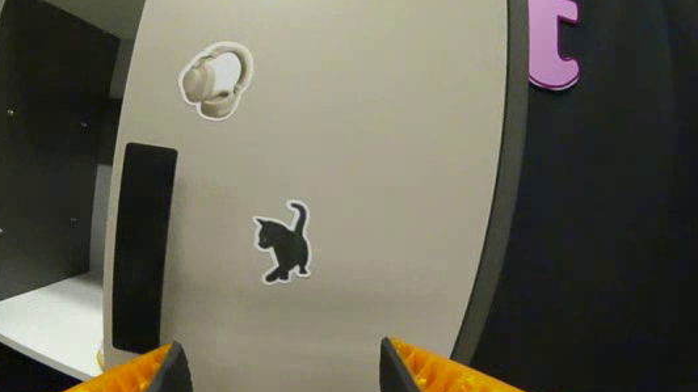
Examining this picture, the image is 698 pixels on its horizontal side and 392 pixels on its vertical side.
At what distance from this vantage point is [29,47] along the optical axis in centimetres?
36.8

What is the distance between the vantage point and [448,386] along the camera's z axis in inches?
4.64

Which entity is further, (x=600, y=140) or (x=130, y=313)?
(x=600, y=140)

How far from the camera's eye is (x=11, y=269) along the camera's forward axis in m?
0.407

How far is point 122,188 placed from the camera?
0.658 ft

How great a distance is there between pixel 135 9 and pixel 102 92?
0.607 feet

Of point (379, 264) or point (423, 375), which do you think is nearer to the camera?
point (423, 375)

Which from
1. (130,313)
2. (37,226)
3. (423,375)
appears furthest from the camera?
(37,226)

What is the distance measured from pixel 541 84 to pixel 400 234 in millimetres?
509

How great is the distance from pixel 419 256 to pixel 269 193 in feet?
0.326

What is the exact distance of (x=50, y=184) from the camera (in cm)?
47.2

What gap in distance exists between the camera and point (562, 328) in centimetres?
62.0

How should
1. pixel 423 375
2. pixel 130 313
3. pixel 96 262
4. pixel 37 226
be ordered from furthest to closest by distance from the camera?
pixel 96 262 → pixel 37 226 → pixel 130 313 → pixel 423 375

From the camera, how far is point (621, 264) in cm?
61.3

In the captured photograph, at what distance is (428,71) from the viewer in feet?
0.794

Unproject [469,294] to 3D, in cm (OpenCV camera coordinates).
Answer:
(7.9, 7.3, 25.8)

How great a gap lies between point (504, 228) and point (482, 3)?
6.61 inches

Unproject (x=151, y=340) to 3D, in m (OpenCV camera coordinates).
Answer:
(-0.111, 0.100, 0.214)

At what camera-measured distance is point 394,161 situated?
0.244 meters

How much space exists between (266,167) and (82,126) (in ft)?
1.479

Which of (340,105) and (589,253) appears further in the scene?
(589,253)

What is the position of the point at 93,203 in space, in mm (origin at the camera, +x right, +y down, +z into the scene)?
(-406, 23, 584)

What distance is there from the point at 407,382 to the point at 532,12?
27.62 inches
